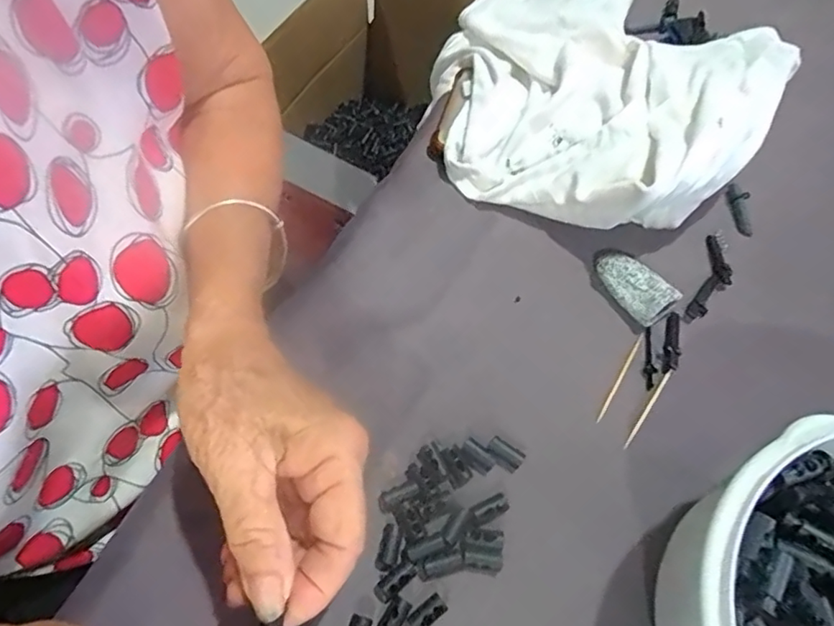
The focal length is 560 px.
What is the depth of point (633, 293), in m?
0.31
